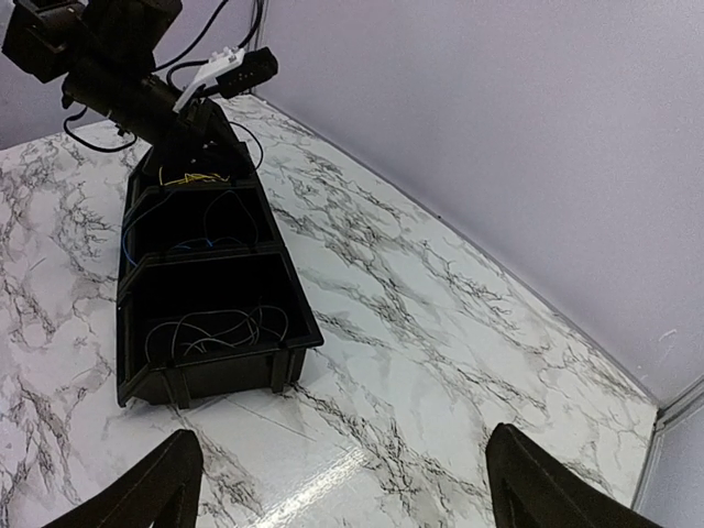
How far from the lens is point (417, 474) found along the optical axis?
30.6 centimetres

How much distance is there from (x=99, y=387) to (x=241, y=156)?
265mm

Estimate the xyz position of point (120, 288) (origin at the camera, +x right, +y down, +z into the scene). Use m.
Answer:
(-0.218, 0.027, 0.328)

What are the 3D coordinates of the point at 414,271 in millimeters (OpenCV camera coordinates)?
(99, 14, 520)

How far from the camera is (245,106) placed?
0.844m

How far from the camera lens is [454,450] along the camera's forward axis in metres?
0.331

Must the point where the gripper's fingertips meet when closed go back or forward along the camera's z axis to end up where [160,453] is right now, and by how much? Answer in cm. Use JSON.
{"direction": "back", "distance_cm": 1.8}

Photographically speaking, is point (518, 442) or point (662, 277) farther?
point (662, 277)

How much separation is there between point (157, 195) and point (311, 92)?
515 millimetres

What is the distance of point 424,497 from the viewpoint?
29.0 cm

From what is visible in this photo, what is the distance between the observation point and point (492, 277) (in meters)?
0.551

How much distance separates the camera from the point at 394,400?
0.362m

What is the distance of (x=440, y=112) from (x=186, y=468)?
626mm

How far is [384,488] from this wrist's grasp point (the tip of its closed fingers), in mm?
250

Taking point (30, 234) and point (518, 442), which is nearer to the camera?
point (518, 442)

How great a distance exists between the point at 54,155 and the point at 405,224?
0.658m

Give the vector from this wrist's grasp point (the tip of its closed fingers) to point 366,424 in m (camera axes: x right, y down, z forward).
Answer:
(0.022, 0.103, 0.244)

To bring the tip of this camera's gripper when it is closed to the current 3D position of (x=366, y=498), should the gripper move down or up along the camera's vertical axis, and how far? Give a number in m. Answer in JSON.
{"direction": "down", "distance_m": 0.152}

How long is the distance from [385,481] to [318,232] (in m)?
0.344

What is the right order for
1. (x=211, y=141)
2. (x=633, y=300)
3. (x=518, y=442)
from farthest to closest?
(x=633, y=300) > (x=211, y=141) > (x=518, y=442)

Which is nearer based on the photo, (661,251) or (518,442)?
(518,442)

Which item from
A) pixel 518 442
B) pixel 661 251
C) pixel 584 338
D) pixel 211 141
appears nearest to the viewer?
pixel 518 442

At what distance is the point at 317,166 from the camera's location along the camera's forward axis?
0.682 metres

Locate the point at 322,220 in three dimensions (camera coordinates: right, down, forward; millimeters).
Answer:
(-29, -60, 562)

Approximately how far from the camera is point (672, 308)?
1.307 feet

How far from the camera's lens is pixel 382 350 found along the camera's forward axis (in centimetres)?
40.8

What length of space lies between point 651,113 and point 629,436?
423mm
